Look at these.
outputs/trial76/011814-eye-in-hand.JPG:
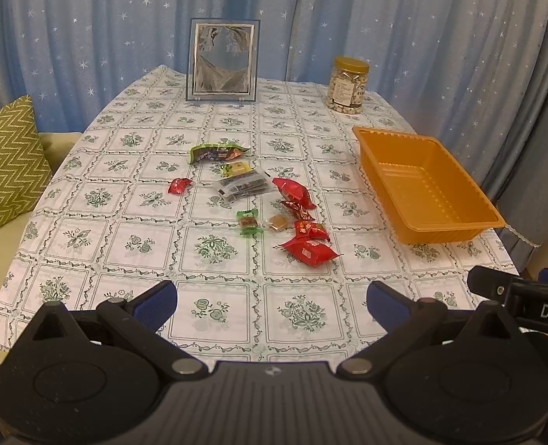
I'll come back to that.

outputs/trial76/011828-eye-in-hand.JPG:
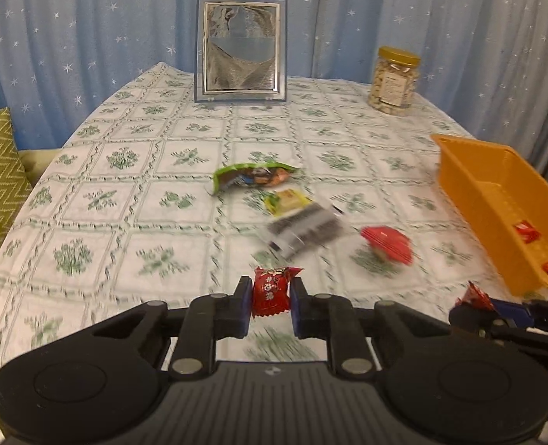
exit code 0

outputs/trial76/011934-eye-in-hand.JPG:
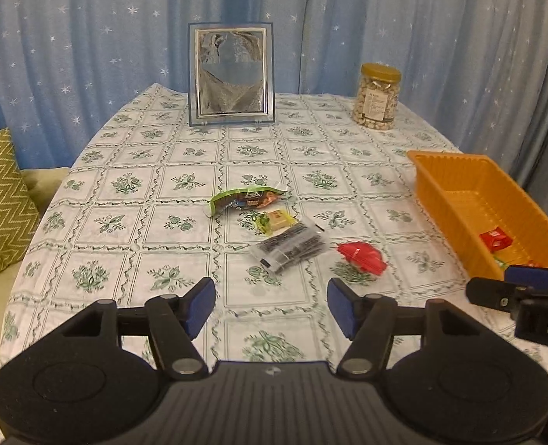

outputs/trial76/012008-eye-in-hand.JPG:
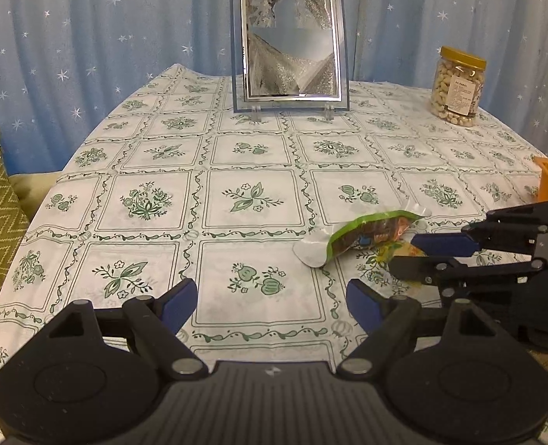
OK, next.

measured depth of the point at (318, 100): 0.395 metres.
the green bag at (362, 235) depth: 0.201 metres.
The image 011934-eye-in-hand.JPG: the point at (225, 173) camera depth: 0.440 metres.
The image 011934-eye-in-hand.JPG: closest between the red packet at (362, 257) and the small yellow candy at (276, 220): The red packet.
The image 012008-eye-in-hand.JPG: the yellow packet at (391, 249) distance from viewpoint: 0.212 metres.
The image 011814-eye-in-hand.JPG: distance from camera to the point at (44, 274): 0.287 metres.
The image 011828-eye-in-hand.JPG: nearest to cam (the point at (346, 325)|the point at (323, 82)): The point at (346, 325).
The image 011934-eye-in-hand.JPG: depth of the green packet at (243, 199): 0.366 metres.
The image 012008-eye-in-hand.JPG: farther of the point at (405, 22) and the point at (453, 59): The point at (405, 22).
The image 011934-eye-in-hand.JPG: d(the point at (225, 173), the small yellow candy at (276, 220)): 0.136 metres.
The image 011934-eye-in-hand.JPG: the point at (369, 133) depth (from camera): 0.590 metres.
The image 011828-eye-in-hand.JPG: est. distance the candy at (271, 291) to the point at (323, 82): 0.686 metres.
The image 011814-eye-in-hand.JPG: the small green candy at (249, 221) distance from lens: 0.386 metres.
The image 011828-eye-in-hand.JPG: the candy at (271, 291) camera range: 0.145 metres.
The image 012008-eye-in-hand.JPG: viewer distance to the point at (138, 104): 0.435 metres.
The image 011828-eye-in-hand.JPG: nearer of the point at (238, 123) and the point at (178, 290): The point at (178, 290).
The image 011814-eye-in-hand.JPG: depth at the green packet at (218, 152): 0.482 metres.
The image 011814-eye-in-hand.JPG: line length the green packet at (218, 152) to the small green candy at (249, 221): 0.166 metres.
